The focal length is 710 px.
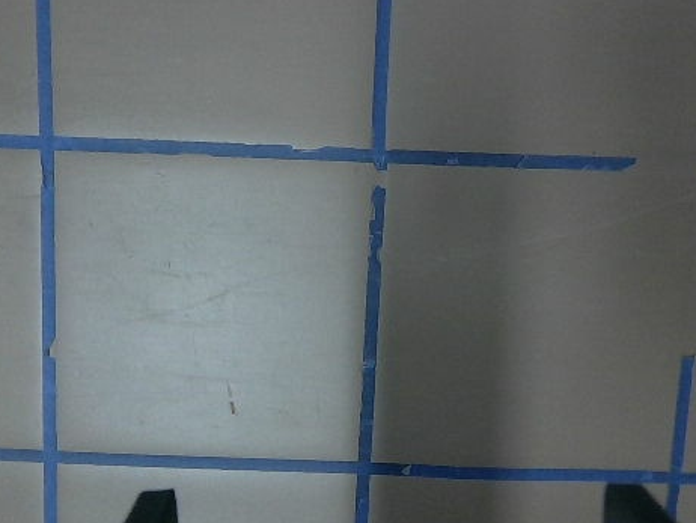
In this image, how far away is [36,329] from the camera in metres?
0.517

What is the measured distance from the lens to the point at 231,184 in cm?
50.2

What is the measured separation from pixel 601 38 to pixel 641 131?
0.072 meters

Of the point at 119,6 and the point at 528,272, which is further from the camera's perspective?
the point at 528,272

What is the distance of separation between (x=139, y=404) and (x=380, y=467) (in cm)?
18.8

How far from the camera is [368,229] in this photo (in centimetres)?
51.0

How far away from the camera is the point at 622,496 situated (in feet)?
0.417

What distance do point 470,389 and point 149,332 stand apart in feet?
0.797

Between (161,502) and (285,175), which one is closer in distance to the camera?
(161,502)

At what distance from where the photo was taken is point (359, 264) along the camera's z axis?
1.687ft

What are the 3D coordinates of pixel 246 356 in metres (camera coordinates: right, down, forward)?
(-0.076, 0.071, 0.525)

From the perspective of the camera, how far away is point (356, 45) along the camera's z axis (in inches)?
19.12

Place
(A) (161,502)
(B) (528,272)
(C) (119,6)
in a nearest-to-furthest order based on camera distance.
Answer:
(A) (161,502)
(C) (119,6)
(B) (528,272)

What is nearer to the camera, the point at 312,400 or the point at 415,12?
the point at 415,12

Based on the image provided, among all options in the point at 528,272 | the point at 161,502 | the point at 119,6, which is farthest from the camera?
the point at 528,272

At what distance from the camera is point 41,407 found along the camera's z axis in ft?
1.732

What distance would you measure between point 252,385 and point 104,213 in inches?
6.52

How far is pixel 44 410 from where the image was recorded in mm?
528

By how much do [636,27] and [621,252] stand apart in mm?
158

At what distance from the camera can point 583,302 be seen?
52.4cm

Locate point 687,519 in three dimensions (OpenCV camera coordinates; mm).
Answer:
(265, 201, 556)

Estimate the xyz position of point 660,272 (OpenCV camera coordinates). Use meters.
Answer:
(0.229, 0.008, 0.521)

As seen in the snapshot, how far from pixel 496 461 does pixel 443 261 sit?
6.39 inches
